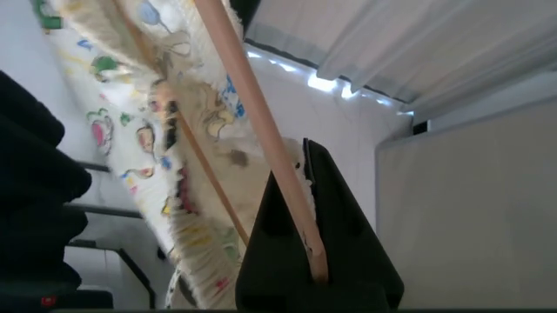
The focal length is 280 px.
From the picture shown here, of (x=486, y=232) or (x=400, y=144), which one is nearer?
(x=486, y=232)

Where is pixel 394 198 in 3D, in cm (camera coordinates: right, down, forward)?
(56.4, 20.4, 132.8)

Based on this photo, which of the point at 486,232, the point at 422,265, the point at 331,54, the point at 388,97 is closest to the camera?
the point at 486,232

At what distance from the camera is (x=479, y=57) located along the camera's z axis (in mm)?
1224

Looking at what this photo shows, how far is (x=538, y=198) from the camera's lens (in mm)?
843

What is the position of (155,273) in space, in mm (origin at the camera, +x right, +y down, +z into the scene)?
(-427, 419, 989)

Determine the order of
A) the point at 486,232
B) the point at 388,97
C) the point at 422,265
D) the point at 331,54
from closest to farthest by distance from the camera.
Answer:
the point at 486,232 < the point at 422,265 < the point at 331,54 < the point at 388,97

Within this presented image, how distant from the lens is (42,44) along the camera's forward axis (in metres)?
1.006

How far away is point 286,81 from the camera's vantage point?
1355 mm

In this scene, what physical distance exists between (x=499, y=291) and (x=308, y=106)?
100.5cm

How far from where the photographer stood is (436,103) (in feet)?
4.892

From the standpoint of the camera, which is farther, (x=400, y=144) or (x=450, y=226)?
(x=400, y=144)

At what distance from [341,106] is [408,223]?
64.1 centimetres

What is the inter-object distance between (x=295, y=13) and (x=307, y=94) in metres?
0.386

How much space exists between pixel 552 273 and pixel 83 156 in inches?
59.49

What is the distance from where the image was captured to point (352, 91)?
1.451 m

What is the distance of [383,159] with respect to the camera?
1.451m

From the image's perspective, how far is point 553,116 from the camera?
86.4 centimetres

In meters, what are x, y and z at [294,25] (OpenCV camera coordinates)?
(0.080, -0.548, 1.179)

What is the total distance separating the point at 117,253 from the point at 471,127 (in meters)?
1.387

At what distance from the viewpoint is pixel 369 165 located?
1447 millimetres

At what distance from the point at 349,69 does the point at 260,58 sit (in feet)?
1.414
